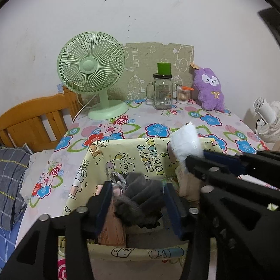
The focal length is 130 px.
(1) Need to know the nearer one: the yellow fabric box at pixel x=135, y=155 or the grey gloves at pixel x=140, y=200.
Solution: the grey gloves
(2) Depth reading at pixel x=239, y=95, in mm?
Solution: 605 mm or so.
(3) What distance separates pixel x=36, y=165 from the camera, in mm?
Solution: Its depth is about 409 mm.
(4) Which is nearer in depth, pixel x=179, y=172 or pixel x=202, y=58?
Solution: Pretty sure it's pixel x=179, y=172.
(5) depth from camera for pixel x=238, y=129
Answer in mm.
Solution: Around 386 mm.
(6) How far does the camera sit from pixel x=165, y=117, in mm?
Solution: Somewhere near 458 mm.
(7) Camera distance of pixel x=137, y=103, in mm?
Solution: 593 mm.
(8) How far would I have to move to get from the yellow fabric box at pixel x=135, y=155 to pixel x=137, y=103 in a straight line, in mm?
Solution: Best guess: 437 mm.
